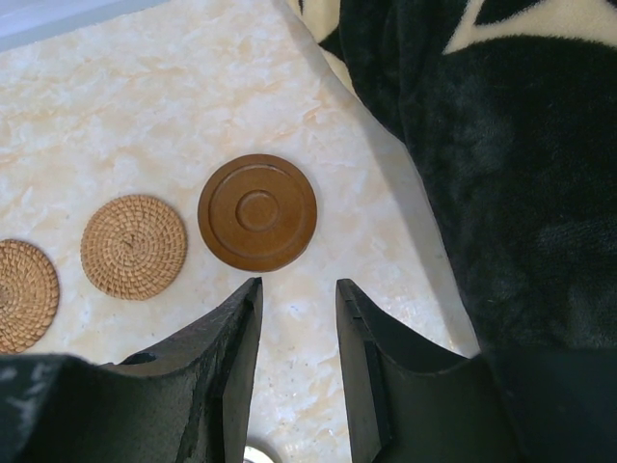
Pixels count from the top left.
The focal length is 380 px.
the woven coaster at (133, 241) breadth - 10.0 centimetres.
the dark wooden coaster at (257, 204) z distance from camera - 34.7 centimetres.
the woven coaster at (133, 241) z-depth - 34.6 centimetres.
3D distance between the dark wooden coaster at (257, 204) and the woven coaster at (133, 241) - 11.9 centimetres.
